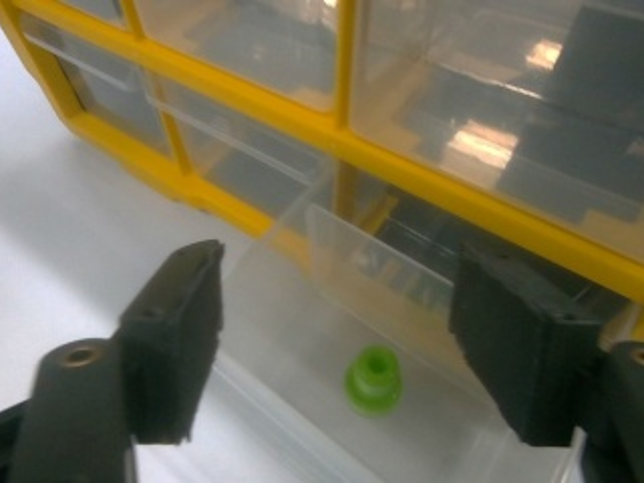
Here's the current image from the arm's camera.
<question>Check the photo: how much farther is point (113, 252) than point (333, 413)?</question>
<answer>approx. 5.7 cm</answer>
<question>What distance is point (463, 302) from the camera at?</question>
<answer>approx. 10.1 cm</answer>
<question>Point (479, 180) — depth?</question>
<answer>approx. 15.2 cm</answer>
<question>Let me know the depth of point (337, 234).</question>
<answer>approx. 18.5 cm</answer>
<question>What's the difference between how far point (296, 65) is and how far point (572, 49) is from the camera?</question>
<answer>approx. 5.9 cm</answer>
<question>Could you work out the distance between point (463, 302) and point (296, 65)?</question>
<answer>approx. 11.6 cm</answer>
